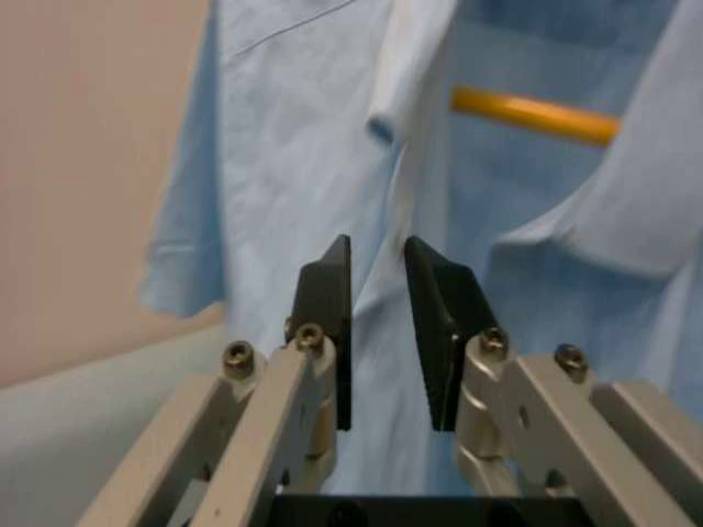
What's the distance from my viewpoint to the surface at (x=38, y=107) (cm)?
Depth: 45.0 centimetres.
What is the true 3D distance from the surface at (x=144, y=388) to the surface at (x=102, y=318) (cm)?
Estimated: 10.4 centimetres.
What distance separates the surface at (x=100, y=460) from the camera (cm)?
51.0 centimetres or so.
At what distance from the camera does the surface at (x=144, y=388) appear (cm)?
The depth is 55.9 centimetres.
Give me the depth of the surface at (x=163, y=25). Give it in cm.
That's 49.4 centimetres.
How much distance separates the camera from the surface at (x=126, y=387) (cm)?
It's roughly 55.3 centimetres from the lens.
